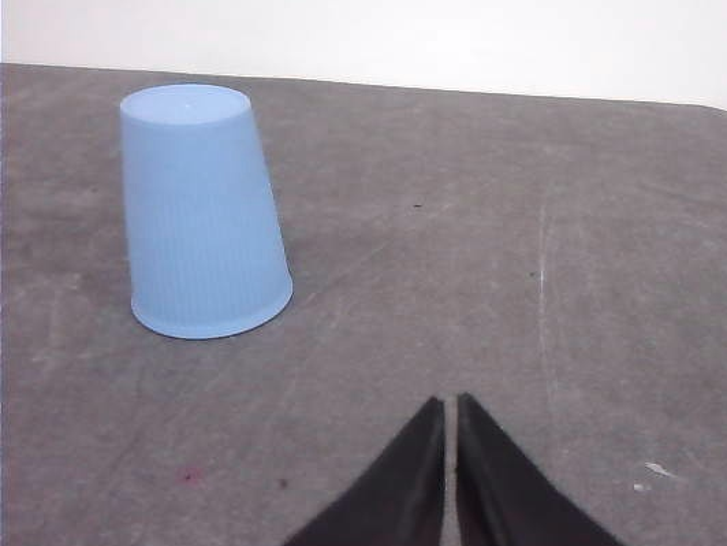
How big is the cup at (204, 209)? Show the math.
Real size ≈ 12.5 cm
Edge pixels: (196, 84), (214, 337)
Apparent size = √((214 - 196)² + (337 - 84)²) = 254 px
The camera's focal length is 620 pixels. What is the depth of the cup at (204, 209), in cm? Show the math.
Depth = focal length × real size / apparent size = 620 × 12.5 / 254 = 30.5 cm
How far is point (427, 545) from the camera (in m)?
0.09
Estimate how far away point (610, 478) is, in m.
0.26
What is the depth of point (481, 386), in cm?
30.0
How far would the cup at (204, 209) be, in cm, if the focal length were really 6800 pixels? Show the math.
Depth = focal length × real size / apparent size = 6800 × 12.5 / 254 = 334.6 cm
